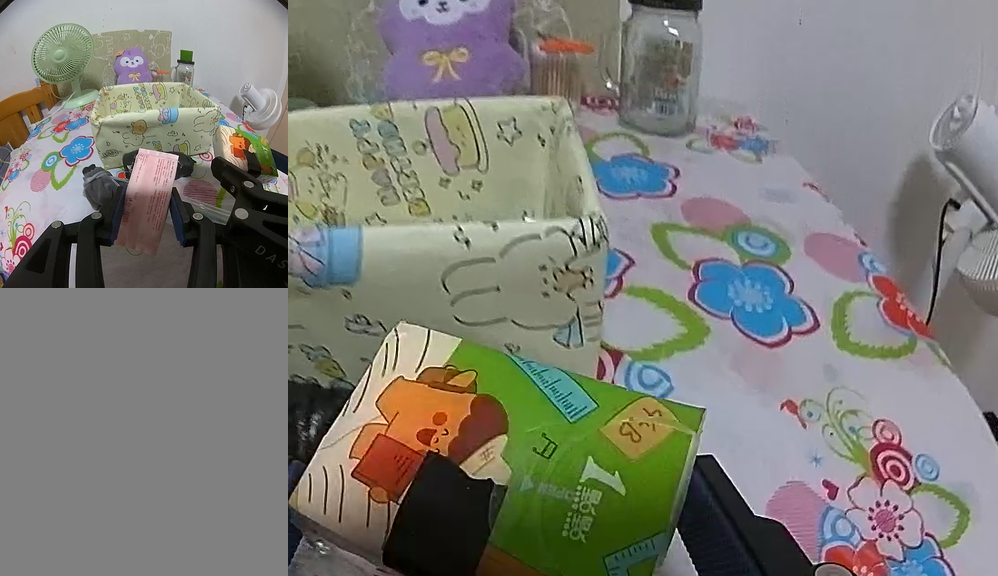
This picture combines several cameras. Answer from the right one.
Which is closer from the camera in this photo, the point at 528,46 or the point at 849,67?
the point at 528,46

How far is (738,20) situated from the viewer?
62.0 centimetres

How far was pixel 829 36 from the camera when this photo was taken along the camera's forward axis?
0.644m

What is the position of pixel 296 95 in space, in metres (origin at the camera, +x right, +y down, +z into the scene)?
(-0.413, -0.252, 0.567)

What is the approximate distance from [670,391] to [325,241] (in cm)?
16.7

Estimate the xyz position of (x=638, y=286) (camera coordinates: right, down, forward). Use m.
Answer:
(-0.002, -0.001, 0.329)

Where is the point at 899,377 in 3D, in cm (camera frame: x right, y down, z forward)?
(15.0, 4.7, 29.4)

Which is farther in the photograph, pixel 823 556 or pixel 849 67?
pixel 849 67

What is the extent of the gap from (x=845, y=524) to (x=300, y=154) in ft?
1.120

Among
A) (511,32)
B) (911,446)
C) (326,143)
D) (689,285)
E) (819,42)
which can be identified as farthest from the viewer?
(819,42)

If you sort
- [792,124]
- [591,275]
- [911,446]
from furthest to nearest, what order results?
[792,124], [911,446], [591,275]

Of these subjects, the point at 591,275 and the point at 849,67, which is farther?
the point at 849,67

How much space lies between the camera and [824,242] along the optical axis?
0.407 metres

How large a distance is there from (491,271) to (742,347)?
6.30 inches

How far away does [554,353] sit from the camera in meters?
0.208

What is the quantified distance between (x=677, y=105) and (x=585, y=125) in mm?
97

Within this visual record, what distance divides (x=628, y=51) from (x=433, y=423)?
1.592 ft

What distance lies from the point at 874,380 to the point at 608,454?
233 millimetres

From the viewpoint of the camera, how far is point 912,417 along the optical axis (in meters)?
0.270

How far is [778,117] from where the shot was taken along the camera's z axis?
0.699 metres

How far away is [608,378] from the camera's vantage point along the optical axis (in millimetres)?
264

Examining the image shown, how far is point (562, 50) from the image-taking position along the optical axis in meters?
0.507

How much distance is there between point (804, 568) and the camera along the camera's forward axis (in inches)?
3.15
